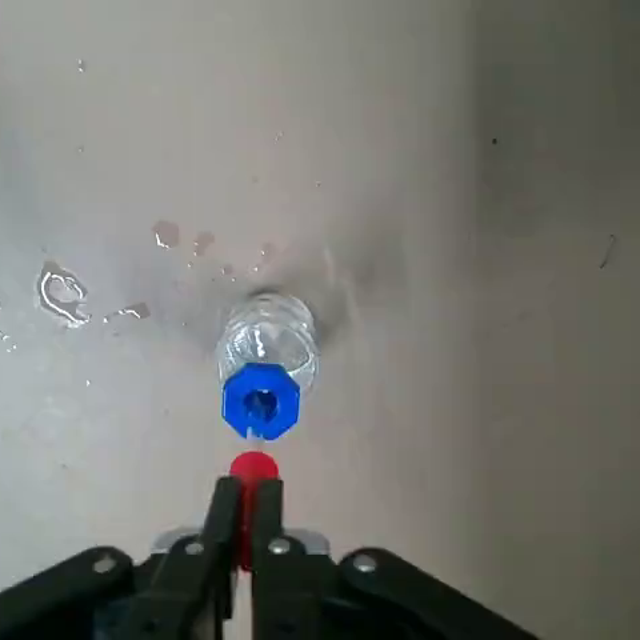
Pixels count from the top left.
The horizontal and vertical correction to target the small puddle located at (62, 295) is 13.4 cm to the left and 5.1 cm up.
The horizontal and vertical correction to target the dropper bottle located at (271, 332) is 0.3 cm to the right and 3.6 cm up.
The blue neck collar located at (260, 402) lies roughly 8.5 cm from the fingertips.
